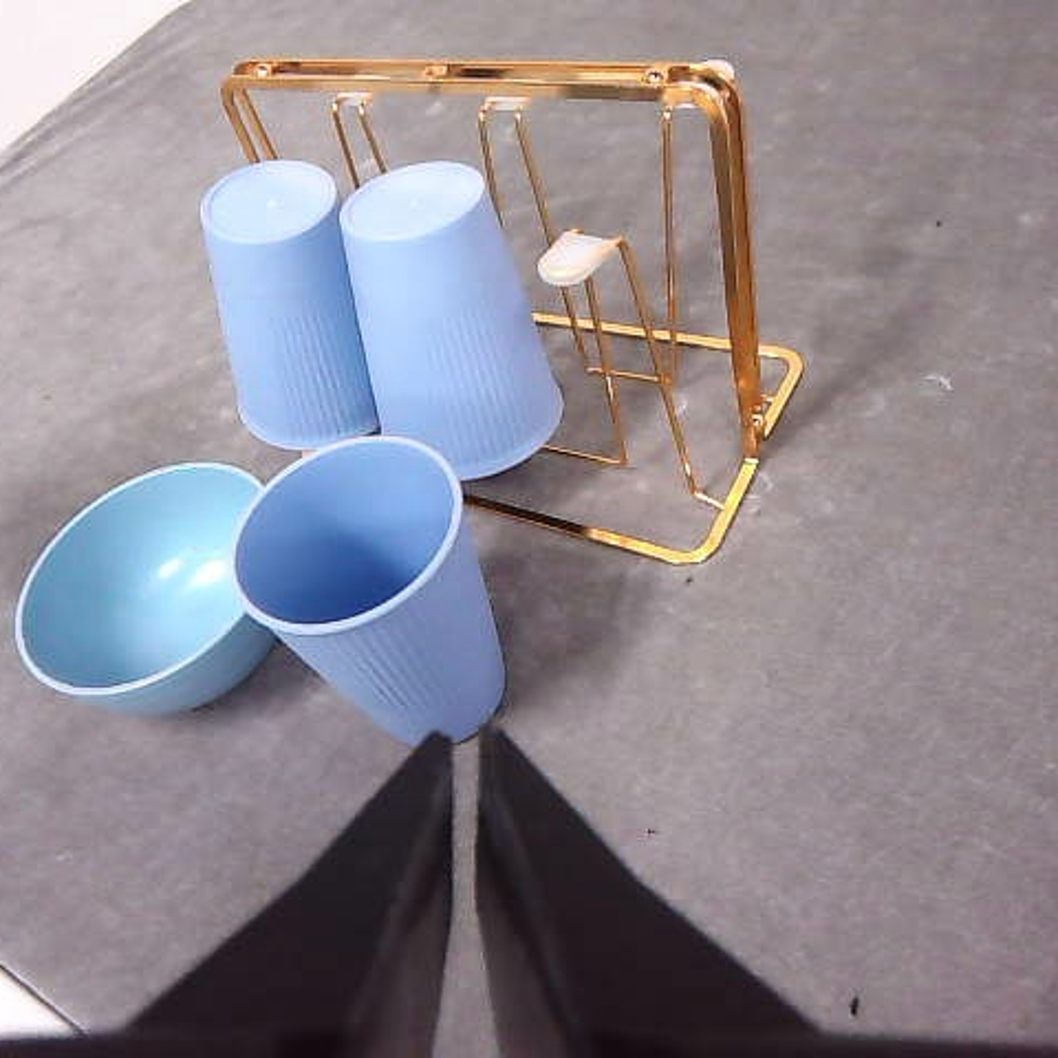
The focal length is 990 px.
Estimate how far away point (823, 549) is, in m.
0.394
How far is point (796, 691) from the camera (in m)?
0.361
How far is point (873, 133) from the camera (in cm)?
54.7
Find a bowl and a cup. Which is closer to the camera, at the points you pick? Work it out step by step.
Bowl: pixel (131, 622), depth ~ 45.9 cm
Cup: pixel (358, 567), depth ~ 37.5 cm
Comparison: 37.5 < 45.9
Closer: cup
